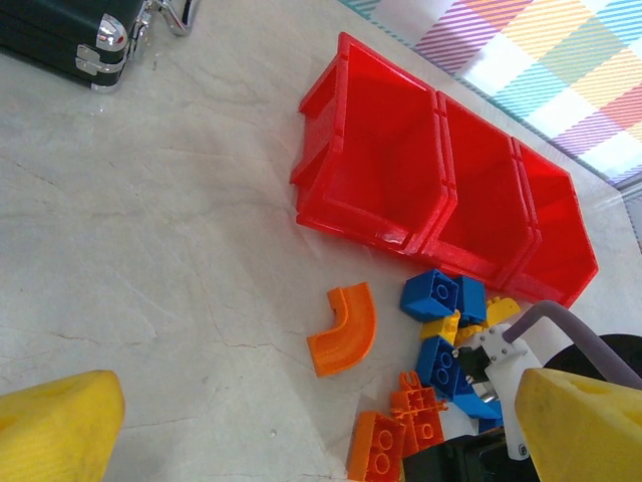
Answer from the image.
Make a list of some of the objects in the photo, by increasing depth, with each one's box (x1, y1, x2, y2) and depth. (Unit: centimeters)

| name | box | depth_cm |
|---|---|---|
| black case | [0, 0, 196, 91] | 25.3 |
| orange toy block | [348, 411, 406, 482] | 28.3 |
| orange curved pipe | [307, 282, 376, 377] | 30.8 |
| orange toy block | [391, 372, 447, 457] | 31.7 |
| blue toy block | [400, 269, 458, 321] | 35.3 |
| blue toy block | [453, 276, 487, 327] | 38.5 |
| red plastic bin | [291, 33, 456, 255] | 43.1 |
| red plastic bin | [420, 92, 541, 288] | 43.5 |
| red plastic bin | [505, 140, 598, 307] | 47.4 |
| plaid cloth | [340, 0, 642, 184] | 62.9 |

